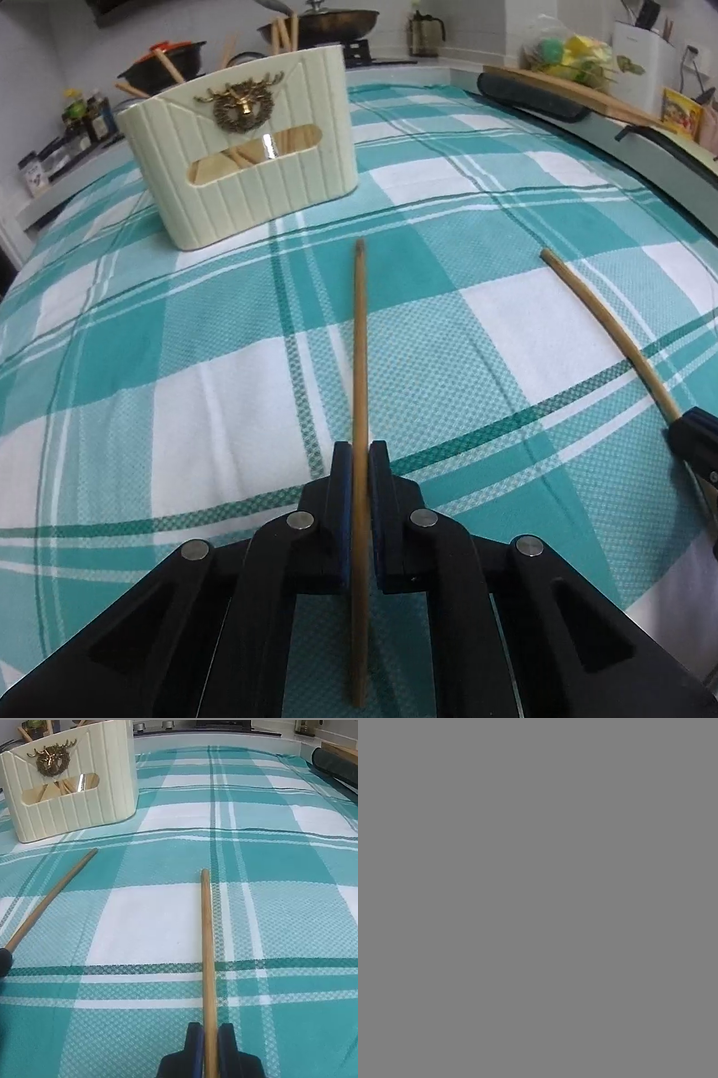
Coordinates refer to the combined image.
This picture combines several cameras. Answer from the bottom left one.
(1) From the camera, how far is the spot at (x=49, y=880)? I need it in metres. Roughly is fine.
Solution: 0.23 m
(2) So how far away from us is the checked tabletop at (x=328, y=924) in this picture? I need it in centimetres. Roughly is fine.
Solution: 16 cm
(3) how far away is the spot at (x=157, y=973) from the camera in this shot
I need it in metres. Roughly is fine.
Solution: 0.14 m
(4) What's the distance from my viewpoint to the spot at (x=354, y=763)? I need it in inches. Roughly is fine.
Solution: 14 in
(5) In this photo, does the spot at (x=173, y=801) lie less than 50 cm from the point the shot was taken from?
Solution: yes
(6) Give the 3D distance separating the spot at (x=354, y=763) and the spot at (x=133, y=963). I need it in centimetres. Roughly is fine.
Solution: 47 cm
